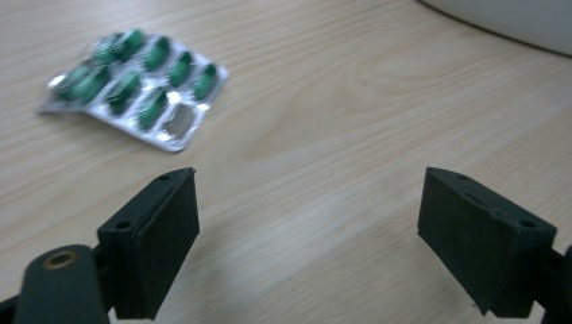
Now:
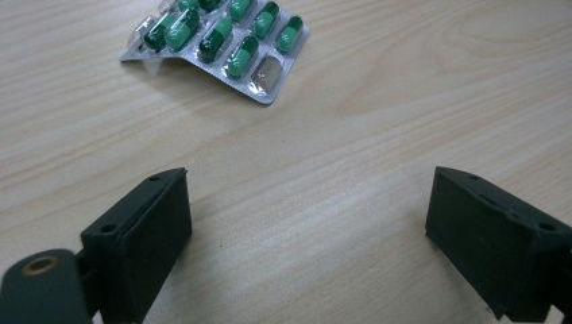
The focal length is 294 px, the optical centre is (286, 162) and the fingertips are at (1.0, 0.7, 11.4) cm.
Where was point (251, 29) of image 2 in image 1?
[166, 78]
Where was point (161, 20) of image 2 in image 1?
[72, 74]
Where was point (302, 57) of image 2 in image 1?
[219, 101]
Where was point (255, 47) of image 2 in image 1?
[165, 97]
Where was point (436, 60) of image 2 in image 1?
[346, 99]
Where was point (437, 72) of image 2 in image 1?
[346, 111]
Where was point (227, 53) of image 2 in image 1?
[136, 104]
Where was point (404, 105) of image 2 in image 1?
[311, 146]
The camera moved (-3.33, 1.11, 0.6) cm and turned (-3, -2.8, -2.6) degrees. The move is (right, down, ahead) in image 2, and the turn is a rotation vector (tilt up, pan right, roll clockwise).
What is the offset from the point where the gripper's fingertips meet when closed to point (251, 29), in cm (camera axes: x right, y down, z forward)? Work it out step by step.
Same point in image 1: (166, 78)
Lens distortion: small
Without the rotation = (166, 78) rotated by (3, 2.8, 2.6) degrees = (185, 58)
Parallax in x = 185 - 251 = -66 px
Pixels from centre = 185 - 286 = -101 px
Depth = (focal length · move right - pixels from centre · move ahead) / parallax = (294 · (-3.33) - (-101) · 0.6) / (-66) = (-979.02 - (-60.6)) / (-66) = -918.42 / (-66) = 13.9 cm
Right of the camera = (x - centre x) · depth / focal length = (251 - 286) · 13.9 / 294 = -1.7 cm
Down from the camera = (y - centre y) · depth / focal length = (29 - 162) · 13.9 / 294 = -6.3 cm
From the fingertips = (right, down, depth) - fingertips = (-1.7, -6.3, 13.9) - (1.0, 0.7, 11.4) = (-2.7, -7.0, 2.5) cm
Would the fingertips close on that exact spot? no
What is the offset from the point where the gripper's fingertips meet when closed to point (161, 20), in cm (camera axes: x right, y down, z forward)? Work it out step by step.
Same point in image 1: (72, 74)
Lens distortion: small
Without the rotation = (72, 74) rotated by (3, 2.8, 2.6) degrees = (94, 51)
Parallax in x = 94 - 161 = -67 px
Pixels from centre = 94 - 286 = -192 px
Depth = (focal length · move right - pixels from centre · move ahead) / parallax = (294 · (-3.33) - (-192) · 0.6) / (-67) = (-979.02 - (-115.2)) / (-67) = -863.82 / (-67) = 12.9 cm
Right of the camera = (x - centre x) · depth / focal length = (161 - 286) · 12.9 / 294 = -5.5 cm
Down from the camera = (y - centre y) · depth / focal length = (20 - 162) · 12.9 / 294 = -6.2 cm
From the fingertips = (right, down, depth) - fingertips = (-5.5, -6.2, 12.9) - (1.0, 0.7, 11.4) = (-6.5, -6.9, 1.5) cm
Would the fingertips close on that exact spot? no
